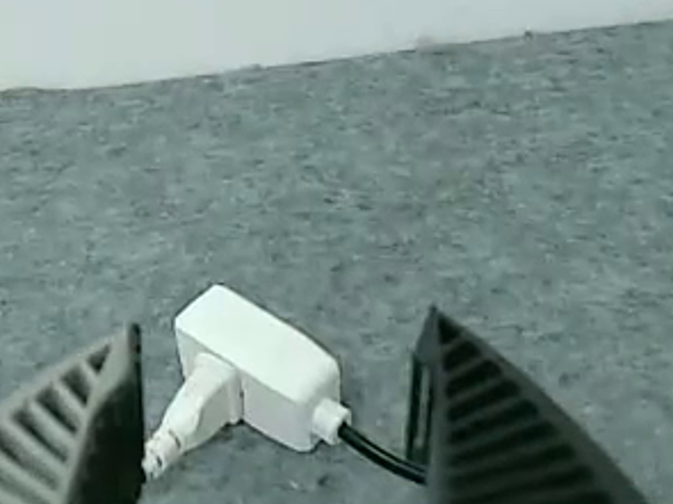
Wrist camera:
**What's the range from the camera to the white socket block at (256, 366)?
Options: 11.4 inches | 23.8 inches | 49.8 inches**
11.4 inches

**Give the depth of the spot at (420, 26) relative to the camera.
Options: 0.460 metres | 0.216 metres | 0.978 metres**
0.460 metres

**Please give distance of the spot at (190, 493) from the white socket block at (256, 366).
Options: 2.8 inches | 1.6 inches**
1.6 inches

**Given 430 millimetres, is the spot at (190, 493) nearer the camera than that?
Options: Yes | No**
Yes

